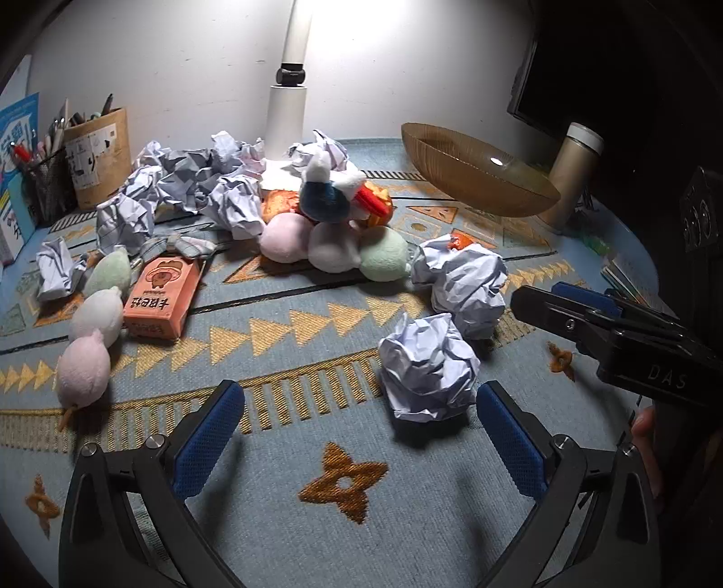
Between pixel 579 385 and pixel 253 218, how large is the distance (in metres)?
0.301

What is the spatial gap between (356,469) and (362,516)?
2.5cm

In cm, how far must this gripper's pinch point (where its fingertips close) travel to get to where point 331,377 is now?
2.8

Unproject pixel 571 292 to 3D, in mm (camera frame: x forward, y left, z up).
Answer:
(160, -156, 7)

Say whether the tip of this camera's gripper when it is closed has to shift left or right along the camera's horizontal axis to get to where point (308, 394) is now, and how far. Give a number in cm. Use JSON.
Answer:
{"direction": "left", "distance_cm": 2.7}

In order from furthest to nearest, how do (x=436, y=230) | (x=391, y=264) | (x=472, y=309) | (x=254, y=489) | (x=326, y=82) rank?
(x=326, y=82), (x=436, y=230), (x=391, y=264), (x=472, y=309), (x=254, y=489)

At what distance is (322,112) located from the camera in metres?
0.356

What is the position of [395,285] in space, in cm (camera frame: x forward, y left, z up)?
(21.6, -2.9, 1.3)

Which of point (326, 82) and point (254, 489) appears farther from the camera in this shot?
point (326, 82)

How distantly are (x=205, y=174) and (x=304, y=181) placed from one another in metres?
0.119

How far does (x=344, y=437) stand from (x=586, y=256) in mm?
509

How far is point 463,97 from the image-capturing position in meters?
0.399

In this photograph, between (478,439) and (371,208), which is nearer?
(478,439)

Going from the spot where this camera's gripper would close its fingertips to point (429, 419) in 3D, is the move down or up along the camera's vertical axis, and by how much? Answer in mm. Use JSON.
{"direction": "down", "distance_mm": 25}

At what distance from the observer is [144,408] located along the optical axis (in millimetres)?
112

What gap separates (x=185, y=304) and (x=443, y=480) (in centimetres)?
18.2

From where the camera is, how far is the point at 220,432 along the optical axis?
0.085m

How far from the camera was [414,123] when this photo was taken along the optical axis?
400 mm

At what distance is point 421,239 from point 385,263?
0.319 feet

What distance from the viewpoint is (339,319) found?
0.183 metres

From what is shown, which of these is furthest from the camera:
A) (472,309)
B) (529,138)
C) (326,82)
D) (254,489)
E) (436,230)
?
(529,138)

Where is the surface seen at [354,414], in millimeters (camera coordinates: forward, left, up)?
(140, 2, -60)

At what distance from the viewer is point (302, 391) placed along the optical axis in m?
0.144

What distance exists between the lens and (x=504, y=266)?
0.155 meters

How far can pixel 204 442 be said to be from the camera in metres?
0.072

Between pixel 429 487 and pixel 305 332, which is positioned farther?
pixel 305 332

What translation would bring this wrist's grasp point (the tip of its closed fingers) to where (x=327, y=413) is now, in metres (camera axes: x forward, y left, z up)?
(0.007, 0.016, -0.024)
